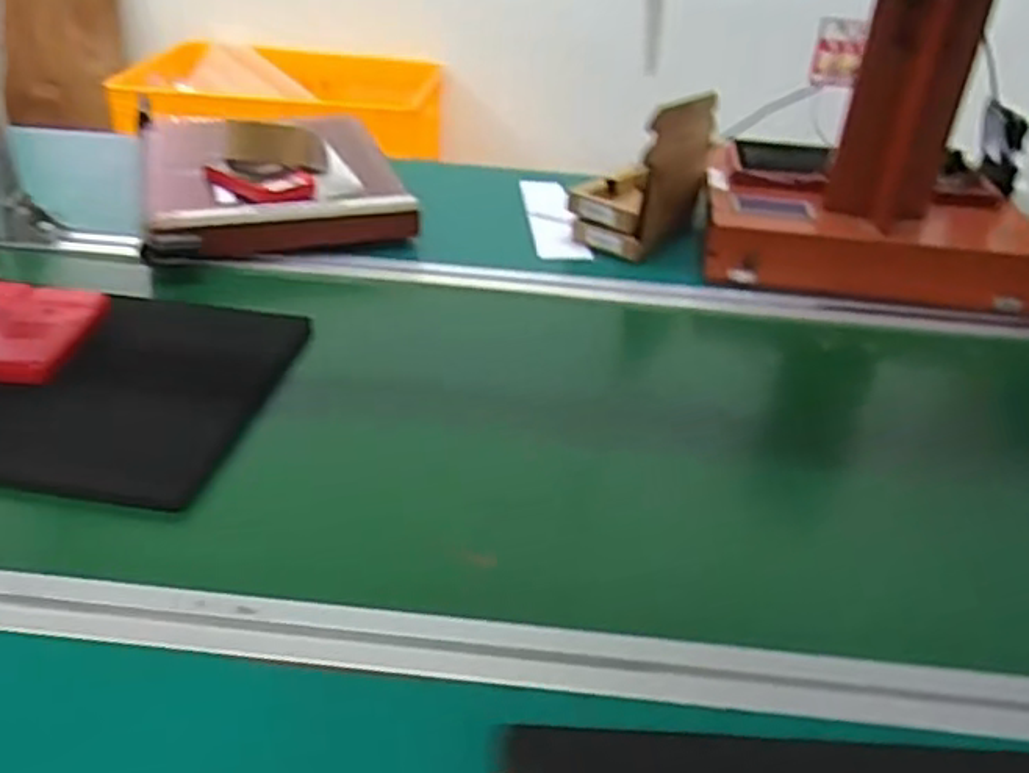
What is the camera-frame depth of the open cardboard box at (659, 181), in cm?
92.2
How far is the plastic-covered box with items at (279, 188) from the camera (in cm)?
94.5
